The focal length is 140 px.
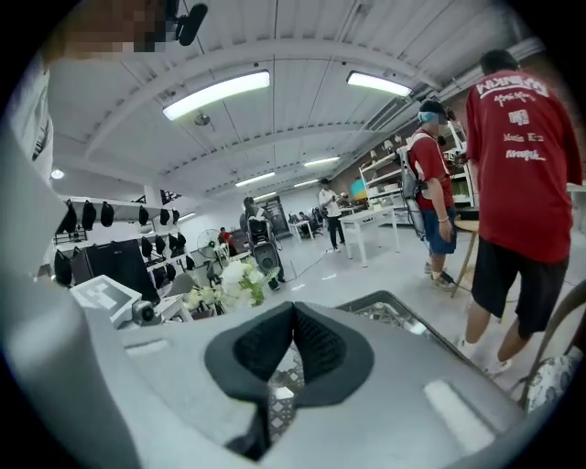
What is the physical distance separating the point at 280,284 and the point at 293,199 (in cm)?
340.3

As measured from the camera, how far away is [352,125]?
272.9 centimetres

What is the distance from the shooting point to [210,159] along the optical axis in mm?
2432

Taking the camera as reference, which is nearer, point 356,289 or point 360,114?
point 356,289

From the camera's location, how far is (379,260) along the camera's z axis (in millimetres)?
2021

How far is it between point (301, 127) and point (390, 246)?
10.135ft

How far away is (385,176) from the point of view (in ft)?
10.250

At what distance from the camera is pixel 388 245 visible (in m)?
2.377

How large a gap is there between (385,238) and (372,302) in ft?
9.552

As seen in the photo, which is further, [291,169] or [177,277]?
[291,169]

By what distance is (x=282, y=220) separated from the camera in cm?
504.3

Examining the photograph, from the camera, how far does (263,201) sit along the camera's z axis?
4.917 metres

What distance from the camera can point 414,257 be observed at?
5.420 feet

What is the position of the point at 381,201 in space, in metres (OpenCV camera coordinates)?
(1.417, -0.513, 1.994)

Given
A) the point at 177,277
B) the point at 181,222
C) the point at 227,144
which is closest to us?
the point at 177,277

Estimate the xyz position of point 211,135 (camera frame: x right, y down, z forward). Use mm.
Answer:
(-1470, -1754, 1920)

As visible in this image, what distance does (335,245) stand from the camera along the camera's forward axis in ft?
10.469

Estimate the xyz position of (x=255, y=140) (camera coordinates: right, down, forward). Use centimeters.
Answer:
(-82.8, -195.0, 250.5)

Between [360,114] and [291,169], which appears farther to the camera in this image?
[291,169]

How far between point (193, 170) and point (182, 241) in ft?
5.569

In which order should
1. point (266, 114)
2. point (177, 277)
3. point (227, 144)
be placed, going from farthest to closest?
1. point (227, 144)
2. point (266, 114)
3. point (177, 277)

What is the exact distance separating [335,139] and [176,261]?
4699 millimetres

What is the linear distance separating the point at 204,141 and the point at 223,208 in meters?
2.922
